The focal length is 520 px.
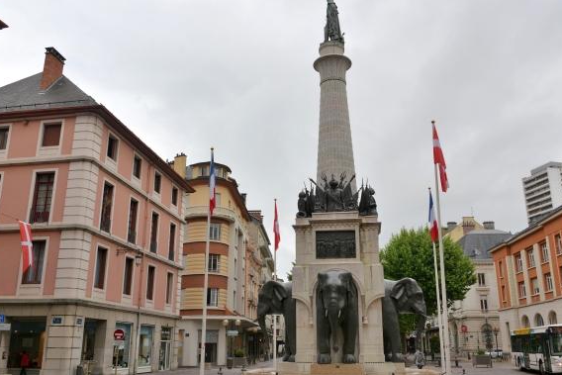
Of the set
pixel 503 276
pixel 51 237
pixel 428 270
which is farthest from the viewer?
pixel 503 276

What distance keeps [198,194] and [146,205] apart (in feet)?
42.0

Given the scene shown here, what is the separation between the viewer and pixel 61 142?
1073 inches

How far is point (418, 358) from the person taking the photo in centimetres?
2478

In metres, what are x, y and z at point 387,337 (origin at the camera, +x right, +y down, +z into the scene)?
(3.66, 5.18, 17.68)

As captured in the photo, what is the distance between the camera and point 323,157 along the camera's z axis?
2105cm

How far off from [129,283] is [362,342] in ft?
58.2

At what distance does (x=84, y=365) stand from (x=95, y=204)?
7.94 meters

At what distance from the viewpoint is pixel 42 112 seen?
27.6 m

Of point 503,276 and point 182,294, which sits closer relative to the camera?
point 182,294

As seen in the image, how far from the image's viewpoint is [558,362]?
2661 centimetres

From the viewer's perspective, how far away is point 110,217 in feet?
93.4

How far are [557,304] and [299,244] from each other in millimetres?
36176

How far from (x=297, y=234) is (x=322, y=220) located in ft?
3.57

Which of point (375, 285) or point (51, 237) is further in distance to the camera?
point (51, 237)

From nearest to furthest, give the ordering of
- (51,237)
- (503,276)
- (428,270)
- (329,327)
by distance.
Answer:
1. (329,327)
2. (51,237)
3. (428,270)
4. (503,276)

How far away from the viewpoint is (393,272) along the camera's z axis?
42969 millimetres

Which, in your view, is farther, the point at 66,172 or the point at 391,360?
the point at 66,172

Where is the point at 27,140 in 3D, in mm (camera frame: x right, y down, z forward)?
(-13537, -2531, 27805)

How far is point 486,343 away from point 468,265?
1154 inches

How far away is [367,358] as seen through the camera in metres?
16.9

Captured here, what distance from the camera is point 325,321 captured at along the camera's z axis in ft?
55.5

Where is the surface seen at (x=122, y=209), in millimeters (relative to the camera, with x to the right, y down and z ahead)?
(-9133, 1255, 29850)
